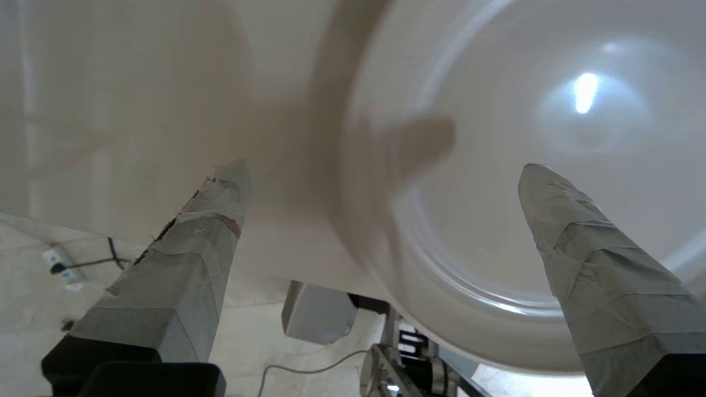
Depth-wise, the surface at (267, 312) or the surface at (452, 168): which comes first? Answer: The surface at (452, 168).
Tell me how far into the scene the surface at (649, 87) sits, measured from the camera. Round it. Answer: About 6 inches.
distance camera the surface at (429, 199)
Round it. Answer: About 7 inches.
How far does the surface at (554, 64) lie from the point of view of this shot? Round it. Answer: About 6 inches.
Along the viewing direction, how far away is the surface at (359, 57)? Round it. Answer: About 6 inches.
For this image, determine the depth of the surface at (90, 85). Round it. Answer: About 6 inches.
